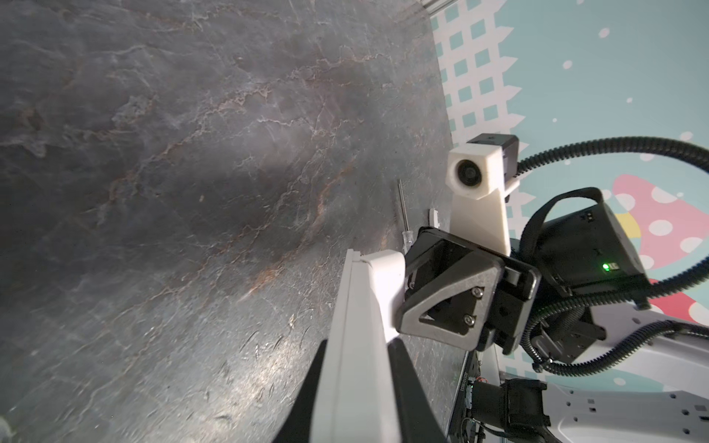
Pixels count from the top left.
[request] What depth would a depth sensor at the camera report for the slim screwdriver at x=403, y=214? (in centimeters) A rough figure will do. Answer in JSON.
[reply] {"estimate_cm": 36}
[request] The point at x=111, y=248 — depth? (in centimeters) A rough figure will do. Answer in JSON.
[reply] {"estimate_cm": 12}
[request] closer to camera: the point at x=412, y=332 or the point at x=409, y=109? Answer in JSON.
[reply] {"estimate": "point at x=412, y=332"}
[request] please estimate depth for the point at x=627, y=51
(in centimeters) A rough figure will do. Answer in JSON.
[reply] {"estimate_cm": 47}
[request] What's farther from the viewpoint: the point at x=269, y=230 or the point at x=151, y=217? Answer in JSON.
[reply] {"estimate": "point at x=269, y=230"}
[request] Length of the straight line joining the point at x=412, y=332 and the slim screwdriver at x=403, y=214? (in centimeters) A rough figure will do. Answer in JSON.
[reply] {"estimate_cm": 22}
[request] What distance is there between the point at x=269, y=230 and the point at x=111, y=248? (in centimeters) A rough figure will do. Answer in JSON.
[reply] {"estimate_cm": 9}
